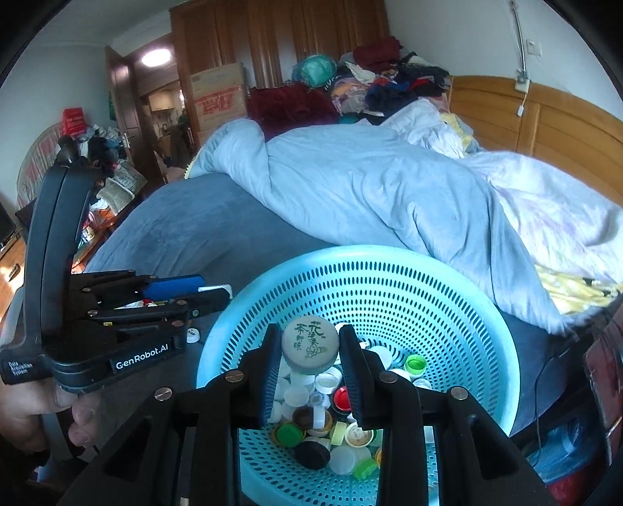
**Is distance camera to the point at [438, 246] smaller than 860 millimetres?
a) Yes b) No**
a) Yes

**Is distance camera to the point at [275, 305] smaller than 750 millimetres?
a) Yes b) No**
a) Yes

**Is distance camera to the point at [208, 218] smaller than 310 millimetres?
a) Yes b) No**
b) No

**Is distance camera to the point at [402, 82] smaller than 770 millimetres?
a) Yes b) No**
b) No

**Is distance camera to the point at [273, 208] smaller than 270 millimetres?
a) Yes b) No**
b) No

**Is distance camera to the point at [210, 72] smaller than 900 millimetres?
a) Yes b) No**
b) No

